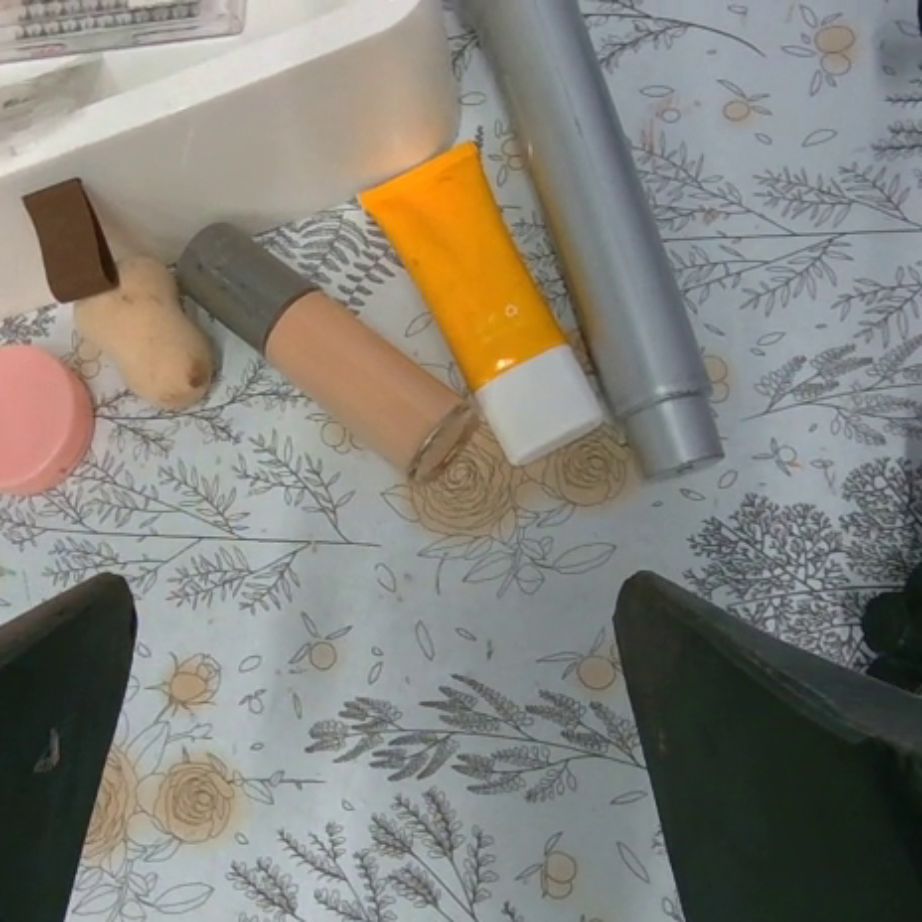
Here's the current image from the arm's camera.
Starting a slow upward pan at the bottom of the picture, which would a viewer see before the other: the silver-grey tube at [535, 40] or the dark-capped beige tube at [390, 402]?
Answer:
the dark-capped beige tube
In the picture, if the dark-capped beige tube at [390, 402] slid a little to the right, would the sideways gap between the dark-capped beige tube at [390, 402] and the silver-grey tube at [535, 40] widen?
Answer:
no
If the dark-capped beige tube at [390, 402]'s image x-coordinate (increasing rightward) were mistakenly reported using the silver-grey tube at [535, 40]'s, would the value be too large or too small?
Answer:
too large
